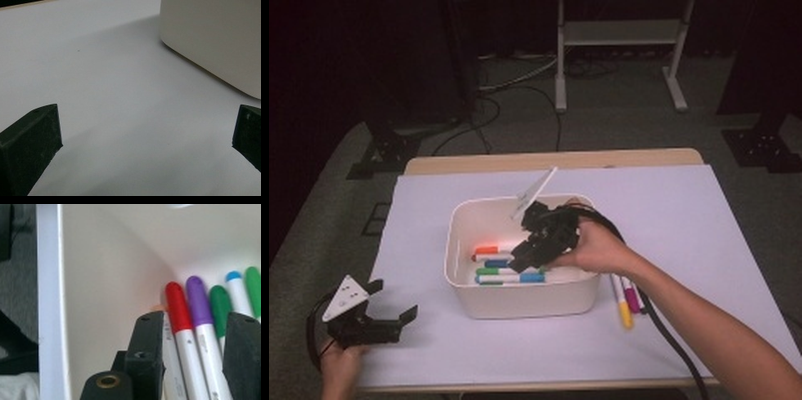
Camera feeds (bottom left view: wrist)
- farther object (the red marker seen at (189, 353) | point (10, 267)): point (10, 267)
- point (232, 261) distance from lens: 243 millimeters
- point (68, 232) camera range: 134 millimeters
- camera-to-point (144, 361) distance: 72 millimeters
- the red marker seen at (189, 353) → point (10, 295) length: 1107 millimeters
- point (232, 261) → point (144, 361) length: 198 millimeters
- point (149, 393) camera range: 73 millimeters
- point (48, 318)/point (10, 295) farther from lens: point (10, 295)
